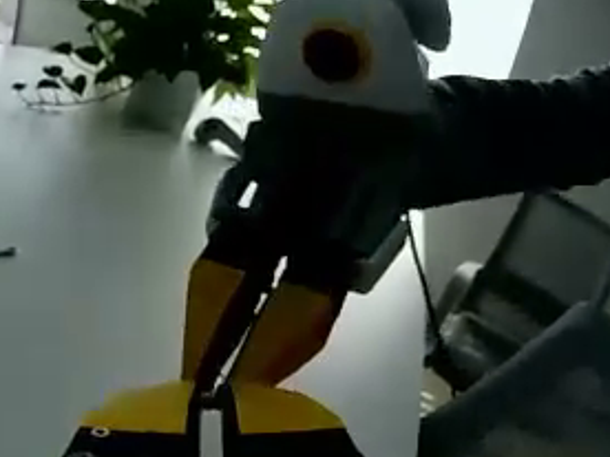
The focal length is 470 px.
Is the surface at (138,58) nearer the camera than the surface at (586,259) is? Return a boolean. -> true
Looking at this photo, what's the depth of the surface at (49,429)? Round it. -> about 0.20 meters
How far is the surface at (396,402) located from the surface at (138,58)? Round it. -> about 0.69 meters
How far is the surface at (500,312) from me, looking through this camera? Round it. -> about 1.63 meters
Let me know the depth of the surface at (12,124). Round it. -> about 0.54 meters
